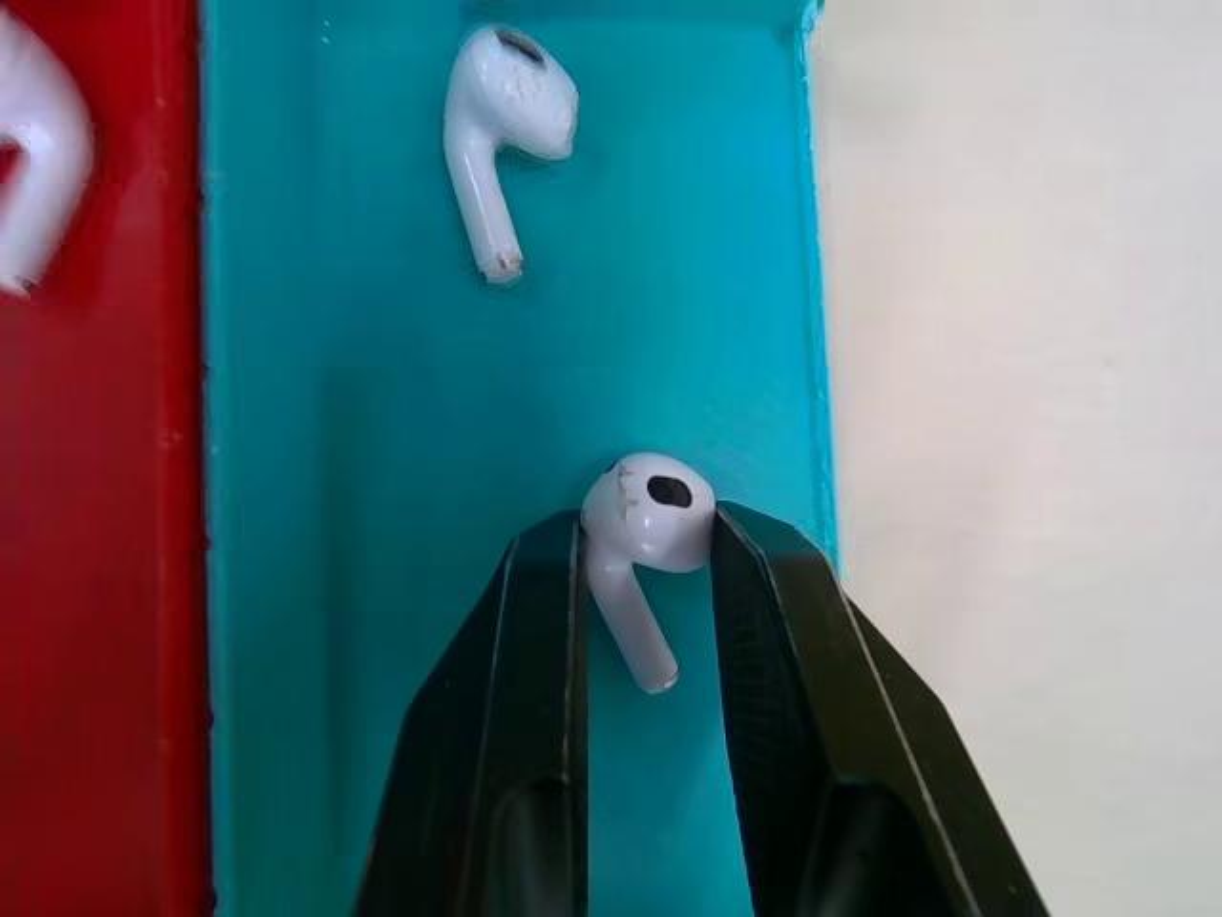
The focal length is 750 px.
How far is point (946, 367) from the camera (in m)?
0.118
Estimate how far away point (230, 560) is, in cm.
7.6
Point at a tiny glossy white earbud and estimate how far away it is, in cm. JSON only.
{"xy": [646, 514], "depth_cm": 9.1}
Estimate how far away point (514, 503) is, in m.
0.109
